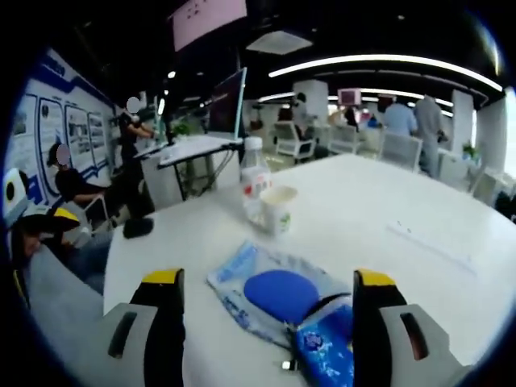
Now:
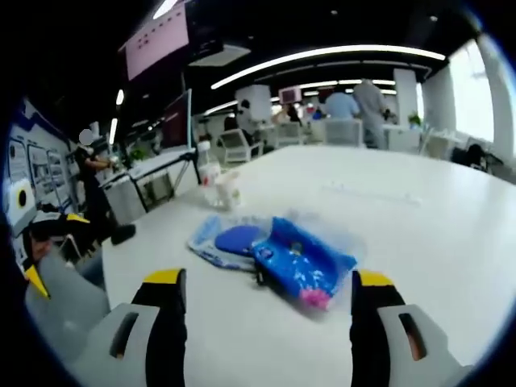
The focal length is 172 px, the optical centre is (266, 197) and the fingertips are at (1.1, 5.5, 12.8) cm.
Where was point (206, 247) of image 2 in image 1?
[232, 291]
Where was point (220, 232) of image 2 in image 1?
[254, 274]
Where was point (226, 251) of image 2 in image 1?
[257, 307]
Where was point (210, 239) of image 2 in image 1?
[239, 281]
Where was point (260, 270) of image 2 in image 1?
[297, 357]
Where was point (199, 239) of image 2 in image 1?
[224, 274]
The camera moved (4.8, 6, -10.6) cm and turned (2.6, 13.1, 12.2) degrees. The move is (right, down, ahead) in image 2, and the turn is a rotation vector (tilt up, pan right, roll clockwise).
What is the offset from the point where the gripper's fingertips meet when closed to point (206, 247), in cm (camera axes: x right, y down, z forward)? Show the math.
Match in image 1: (232, 291)
Lens distortion: too large to triangulate
Depth ~ 30.1 cm
Right of the camera ~ -11.3 cm
Down from the camera ~ 9.4 cm
From the fingertips = (right, down, depth) - fingertips = (-11.3, 9.4, 30.1) - (1.1, 5.5, 12.8) = (-12.4, 3.9, 17.3) cm
Between the fingers? no
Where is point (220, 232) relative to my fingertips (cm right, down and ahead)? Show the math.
Match in image 1: (254, 274)
Lens distortion: small
Corrected for the turn = (254, 274) rotated by (-2.6, -13.1, -12.2) degrees = (231, 291)
Shift in y = 291 - 232 = 59 px
Pixels from centre = 291 - 197 = 94 px
Depth = (focal length * move down - pixels from centre * move ahead) / shift = (172 * 6 - 94 * (-10.6)) / 59 = (1032 - (-996.4)) / 59 = 2028.4 / 59 = 34.4 cm
Right of the camera ~ -9.6 cm
Down from the camera ~ 7.4 cm
From the fingertips = (right, down, depth) - fingertips = (-9.6, 7.4, 34.4) - (1.1, 5.5, 12.8) = (-10.7, 1.9, 21.6) cm
Between the fingers? no
